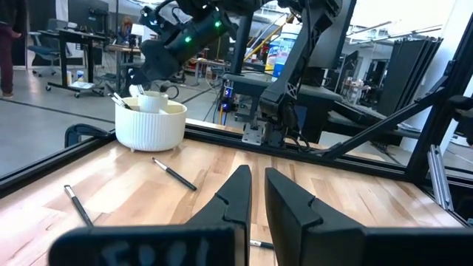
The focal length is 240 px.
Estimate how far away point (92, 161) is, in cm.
43.1
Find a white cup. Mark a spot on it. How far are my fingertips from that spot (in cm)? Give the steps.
Where the fingertips would meet: at (260, 177), depth ~ 11.0 cm
White cup: at (151, 100), depth ~ 49.4 cm
Ahead = object depth - fingertip depth = 49.4 - 11.0 = 38.4 cm
Right of the fingertips ~ -19.0 cm
Down from the fingertips ~ -9.2 cm
Straight-line distance = sqrt(ahead**2 + right**2 + down**2) = sqrt(38.4**2 + (-19.0)**2 + (-9.2)**2) = 43.8 cm
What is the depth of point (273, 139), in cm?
61.2
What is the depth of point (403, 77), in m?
3.40
